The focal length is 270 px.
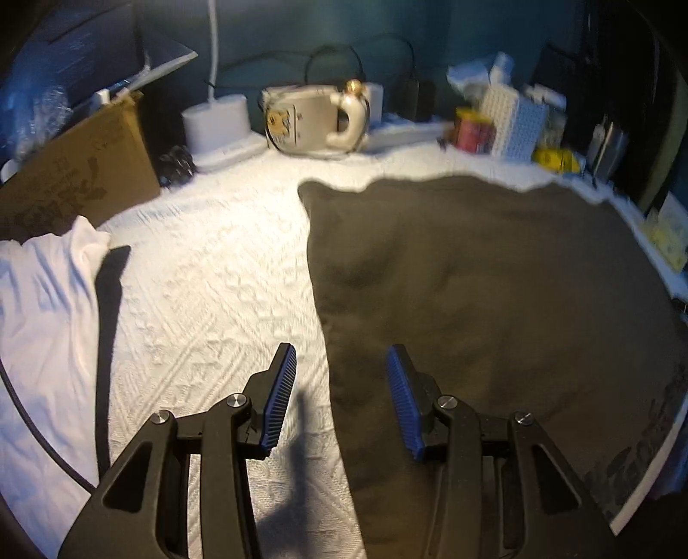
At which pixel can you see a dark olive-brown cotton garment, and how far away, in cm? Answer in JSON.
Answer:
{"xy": [495, 301], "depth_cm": 13.8}

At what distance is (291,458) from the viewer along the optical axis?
10.4 centimetres

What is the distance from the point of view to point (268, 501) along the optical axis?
0.09 meters

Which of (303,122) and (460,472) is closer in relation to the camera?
(460,472)

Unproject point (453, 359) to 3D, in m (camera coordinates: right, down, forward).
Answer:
(0.055, 0.038, 0.122)

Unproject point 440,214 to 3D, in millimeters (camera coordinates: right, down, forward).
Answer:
(70, -52, 180)

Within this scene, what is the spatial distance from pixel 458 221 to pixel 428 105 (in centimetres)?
25.1

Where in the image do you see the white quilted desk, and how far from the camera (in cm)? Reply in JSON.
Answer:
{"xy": [215, 280], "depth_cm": 16.5}

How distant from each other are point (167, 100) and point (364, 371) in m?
0.39

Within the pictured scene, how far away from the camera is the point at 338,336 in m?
0.14

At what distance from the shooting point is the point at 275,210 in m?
0.21

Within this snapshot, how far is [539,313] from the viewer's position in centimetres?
13.3

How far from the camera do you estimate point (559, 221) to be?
18.4 cm

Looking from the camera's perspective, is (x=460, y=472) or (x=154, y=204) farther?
(x=154, y=204)

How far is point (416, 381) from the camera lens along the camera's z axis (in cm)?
8.6

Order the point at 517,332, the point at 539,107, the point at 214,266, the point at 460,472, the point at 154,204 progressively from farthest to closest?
the point at 539,107 → the point at 154,204 → the point at 214,266 → the point at 517,332 → the point at 460,472

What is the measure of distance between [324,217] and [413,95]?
26.4 cm

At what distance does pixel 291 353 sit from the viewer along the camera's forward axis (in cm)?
11.2

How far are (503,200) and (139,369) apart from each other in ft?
1.02
